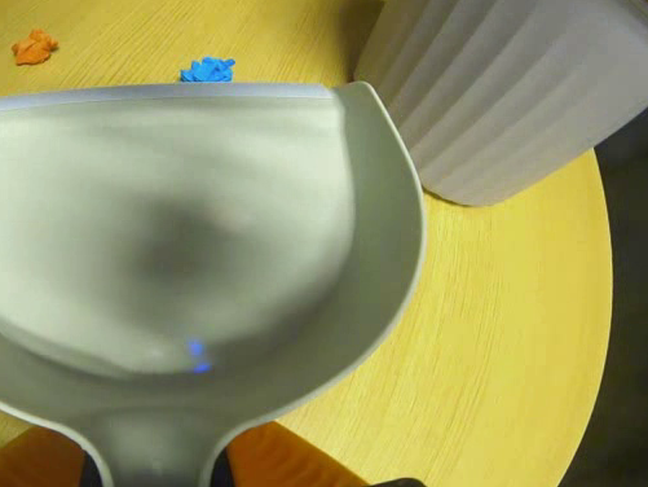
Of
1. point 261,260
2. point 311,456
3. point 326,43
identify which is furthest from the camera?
point 326,43

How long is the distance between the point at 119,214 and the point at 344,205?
92 mm

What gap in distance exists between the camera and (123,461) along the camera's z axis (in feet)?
0.289

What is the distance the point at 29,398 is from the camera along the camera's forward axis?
9.3 cm

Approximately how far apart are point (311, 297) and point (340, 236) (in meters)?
0.030

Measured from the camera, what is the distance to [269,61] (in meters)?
0.333

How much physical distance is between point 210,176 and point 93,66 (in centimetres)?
21.2

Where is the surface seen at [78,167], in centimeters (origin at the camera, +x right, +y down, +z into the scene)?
(-9.6, -3.5, 14.0)

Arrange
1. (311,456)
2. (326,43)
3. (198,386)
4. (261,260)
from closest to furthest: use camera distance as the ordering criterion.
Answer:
(311,456)
(198,386)
(261,260)
(326,43)

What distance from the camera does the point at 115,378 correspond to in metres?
0.127

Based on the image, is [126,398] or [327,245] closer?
[126,398]

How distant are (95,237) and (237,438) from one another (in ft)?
0.325

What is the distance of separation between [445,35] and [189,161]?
0.180 meters

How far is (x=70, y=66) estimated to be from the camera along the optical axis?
0.836 ft

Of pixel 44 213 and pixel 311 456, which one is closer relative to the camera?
pixel 311 456

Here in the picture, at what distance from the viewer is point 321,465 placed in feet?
0.332

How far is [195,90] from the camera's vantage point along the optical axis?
15.4 centimetres

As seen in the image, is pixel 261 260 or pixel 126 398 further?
pixel 261 260

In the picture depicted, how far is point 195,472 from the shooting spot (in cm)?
9.3

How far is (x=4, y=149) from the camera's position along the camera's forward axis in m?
0.128

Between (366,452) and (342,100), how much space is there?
23.6 cm

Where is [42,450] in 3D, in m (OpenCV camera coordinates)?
(-0.072, 0.071, 0.084)

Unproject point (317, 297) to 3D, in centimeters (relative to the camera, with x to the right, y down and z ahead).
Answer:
(-0.2, 2.3, 15.9)
